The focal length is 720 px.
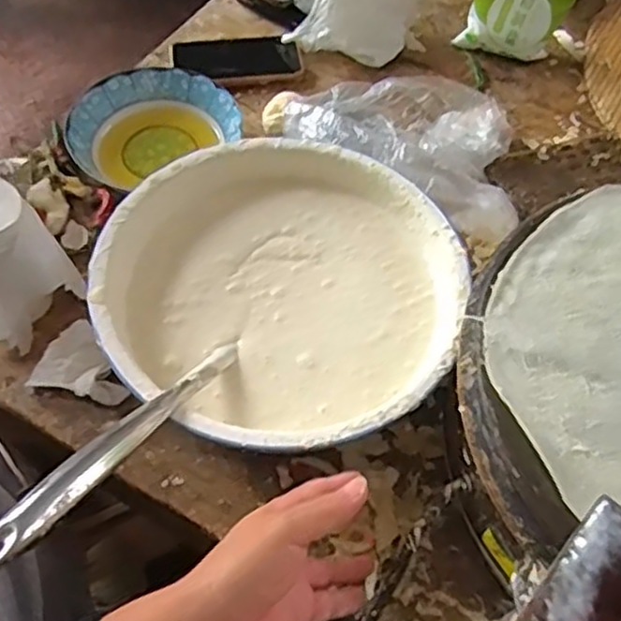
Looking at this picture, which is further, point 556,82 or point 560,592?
point 556,82

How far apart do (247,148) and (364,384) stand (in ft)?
0.774

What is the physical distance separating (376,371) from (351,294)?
0.244ft

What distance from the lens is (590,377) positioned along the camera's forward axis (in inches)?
18.35

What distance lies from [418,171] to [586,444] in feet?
1.068

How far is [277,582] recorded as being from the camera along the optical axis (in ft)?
1.228

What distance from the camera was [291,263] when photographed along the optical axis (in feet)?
2.007

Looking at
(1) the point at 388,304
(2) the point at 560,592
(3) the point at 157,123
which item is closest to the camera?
(2) the point at 560,592

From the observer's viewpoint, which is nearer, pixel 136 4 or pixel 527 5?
pixel 527 5

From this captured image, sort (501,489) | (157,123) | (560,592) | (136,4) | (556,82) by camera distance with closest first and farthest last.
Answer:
(560,592), (501,489), (157,123), (556,82), (136,4)

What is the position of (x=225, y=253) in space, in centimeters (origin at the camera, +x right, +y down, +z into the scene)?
(-7.2, -4.9, 61.0)

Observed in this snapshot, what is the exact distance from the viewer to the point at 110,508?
93.2 cm

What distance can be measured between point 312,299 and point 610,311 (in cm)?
23.1

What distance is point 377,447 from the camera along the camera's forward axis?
23.41 inches

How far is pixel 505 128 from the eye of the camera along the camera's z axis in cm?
73.5

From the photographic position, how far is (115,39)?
5.002 feet

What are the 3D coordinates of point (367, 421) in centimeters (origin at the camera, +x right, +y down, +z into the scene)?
(3.9, 7.6, 49.5)

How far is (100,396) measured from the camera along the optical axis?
23.54 inches

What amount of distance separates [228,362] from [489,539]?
22.9 centimetres

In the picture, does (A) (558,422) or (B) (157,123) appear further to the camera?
(B) (157,123)

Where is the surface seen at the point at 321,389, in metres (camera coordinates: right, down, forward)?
(0.009, 0.060, 0.550)

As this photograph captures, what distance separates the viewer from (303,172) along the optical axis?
0.642 meters

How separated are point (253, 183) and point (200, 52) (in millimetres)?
284
